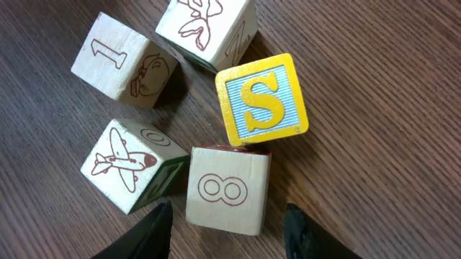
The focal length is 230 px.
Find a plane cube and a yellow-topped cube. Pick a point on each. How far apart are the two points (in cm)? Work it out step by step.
Plane cube: at (137, 160), depth ≈ 9.6 cm
Yellow-topped cube: at (260, 94), depth ≈ 8.6 cm
Gap in the image plane ≈ 5.6 cm
Depth gap = 9.6 − 8.6 = 1.0 cm
Straight-line distance = √(gap in the image plane² + depth gap²) = √(5.6² + 1.0²) = 5.7 cm
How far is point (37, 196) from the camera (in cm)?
14.4
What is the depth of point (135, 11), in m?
0.133
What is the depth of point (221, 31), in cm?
9.0
